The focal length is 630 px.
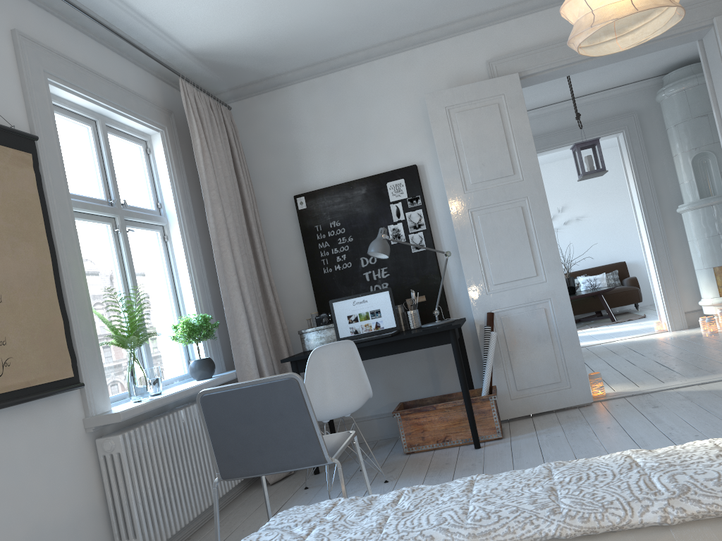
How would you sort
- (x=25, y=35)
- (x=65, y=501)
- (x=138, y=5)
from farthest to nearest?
(x=138, y=5) → (x=25, y=35) → (x=65, y=501)

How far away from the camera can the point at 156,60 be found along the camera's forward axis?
12.2 ft

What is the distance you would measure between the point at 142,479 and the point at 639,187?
6.21 metres

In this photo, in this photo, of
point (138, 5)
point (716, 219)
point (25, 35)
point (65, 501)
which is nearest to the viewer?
point (65, 501)

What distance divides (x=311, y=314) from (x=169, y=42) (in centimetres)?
199

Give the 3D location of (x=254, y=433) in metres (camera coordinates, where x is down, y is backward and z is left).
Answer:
(0.56, -2.33, 0.40)

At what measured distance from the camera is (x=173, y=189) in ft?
13.2

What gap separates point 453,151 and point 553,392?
70.8 inches

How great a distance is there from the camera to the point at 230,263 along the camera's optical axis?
4.02 meters

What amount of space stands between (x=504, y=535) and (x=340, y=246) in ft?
12.3

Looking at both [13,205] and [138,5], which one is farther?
[138,5]

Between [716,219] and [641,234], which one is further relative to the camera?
[641,234]

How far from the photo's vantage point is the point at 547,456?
330cm

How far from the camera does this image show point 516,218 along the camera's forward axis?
14.1 feet

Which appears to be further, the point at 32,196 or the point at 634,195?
the point at 634,195

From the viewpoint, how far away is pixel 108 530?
2.74 m

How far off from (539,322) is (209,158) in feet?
8.09

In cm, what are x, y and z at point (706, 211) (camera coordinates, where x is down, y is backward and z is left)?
(-72, -642, -355)

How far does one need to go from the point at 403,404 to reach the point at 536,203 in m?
1.66

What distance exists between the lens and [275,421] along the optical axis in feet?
7.56

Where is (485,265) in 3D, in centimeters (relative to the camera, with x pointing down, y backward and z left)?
(-11, -432, -86)

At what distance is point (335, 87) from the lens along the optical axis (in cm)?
469

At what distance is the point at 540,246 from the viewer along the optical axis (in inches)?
169
